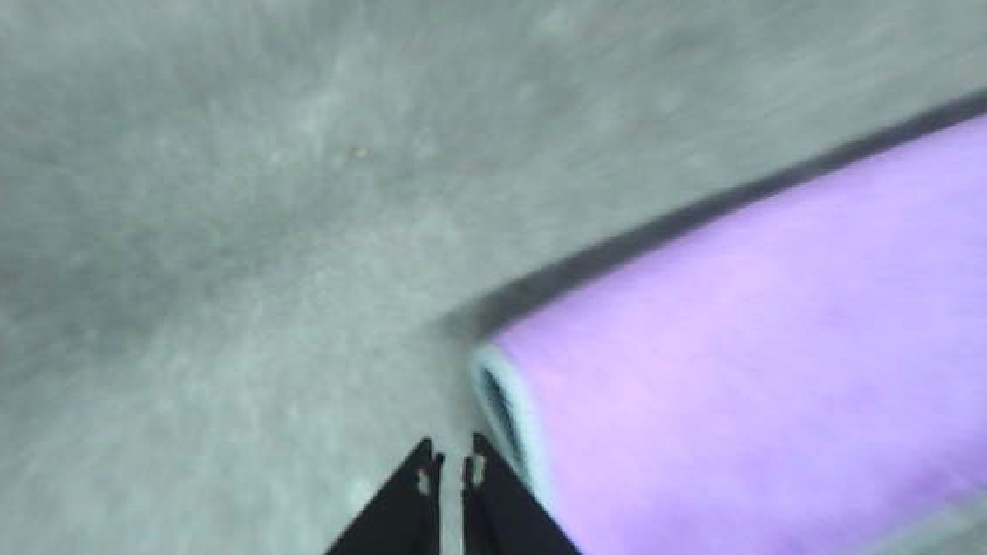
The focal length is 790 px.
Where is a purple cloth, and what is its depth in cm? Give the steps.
Position in the image: (755, 400)
Opposite edges: (719, 220), (879, 540)
Size in pixels = √((879 - 719)² + (540 - 220)²) = 358 px
Real size ≈ 11.2 cm
Depth = focal length × real size / size in pixels = 790 × 11.2 / 358 = 24.7 cm
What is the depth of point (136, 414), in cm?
20.9
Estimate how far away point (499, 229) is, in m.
0.229
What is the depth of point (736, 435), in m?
0.235
